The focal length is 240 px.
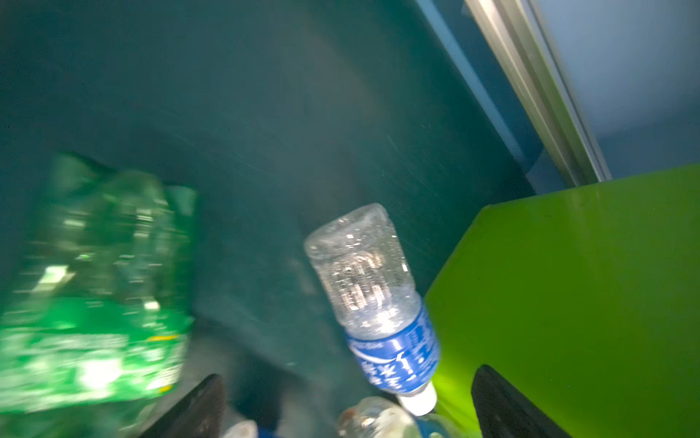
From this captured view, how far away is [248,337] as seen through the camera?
172 millimetres

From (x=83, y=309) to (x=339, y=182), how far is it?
0.164 meters

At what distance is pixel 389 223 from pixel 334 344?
107 millimetres

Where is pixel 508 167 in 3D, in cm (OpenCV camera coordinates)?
(22.4, -9.2, 33.6)

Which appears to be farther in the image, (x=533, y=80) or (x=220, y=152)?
(x=533, y=80)

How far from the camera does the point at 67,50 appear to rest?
0.417 feet

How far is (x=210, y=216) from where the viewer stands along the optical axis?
160mm

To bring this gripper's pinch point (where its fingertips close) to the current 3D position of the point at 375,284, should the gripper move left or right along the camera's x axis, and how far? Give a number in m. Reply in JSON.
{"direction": "right", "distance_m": 0.019}

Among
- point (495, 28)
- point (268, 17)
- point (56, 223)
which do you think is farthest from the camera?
point (495, 28)

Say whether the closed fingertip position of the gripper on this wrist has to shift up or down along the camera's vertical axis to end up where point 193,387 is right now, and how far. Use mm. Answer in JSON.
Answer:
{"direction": "down", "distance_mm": 36}

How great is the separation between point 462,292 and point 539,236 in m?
0.083

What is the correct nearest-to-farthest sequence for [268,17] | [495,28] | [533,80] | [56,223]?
[56,223], [268,17], [495,28], [533,80]

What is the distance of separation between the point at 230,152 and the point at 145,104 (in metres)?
0.049

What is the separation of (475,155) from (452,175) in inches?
1.96

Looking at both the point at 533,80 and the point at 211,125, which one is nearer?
the point at 211,125

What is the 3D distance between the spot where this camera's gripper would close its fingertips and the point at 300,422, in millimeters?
130

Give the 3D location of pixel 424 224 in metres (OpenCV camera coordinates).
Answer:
(0.083, -0.015, 0.257)

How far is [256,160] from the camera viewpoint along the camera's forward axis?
17.3 cm

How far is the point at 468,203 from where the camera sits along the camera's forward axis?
293mm

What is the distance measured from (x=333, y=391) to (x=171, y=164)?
0.639 feet

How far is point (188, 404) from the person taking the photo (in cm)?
7.8

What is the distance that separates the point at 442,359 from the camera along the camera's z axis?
7.97 inches

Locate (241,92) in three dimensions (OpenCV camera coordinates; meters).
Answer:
(-0.071, -0.094, 0.168)

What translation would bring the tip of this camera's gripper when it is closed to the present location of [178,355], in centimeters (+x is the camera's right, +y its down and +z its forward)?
(-8.3, 0.3, 2.8)

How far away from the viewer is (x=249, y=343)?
6.78 inches

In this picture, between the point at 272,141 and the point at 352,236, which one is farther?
the point at 272,141

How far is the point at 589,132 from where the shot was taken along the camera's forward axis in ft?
0.809
